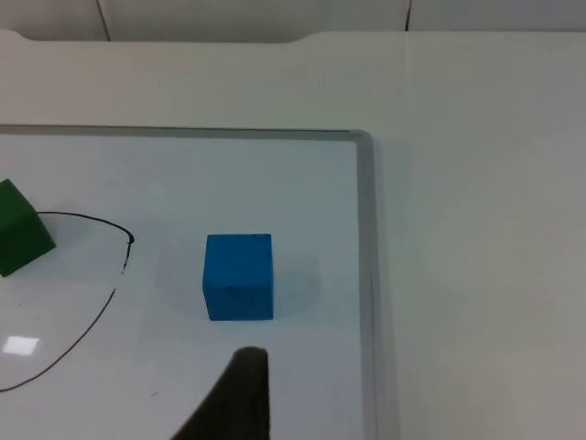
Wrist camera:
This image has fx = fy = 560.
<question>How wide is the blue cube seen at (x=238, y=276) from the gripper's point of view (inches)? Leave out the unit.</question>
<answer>1.9</answer>
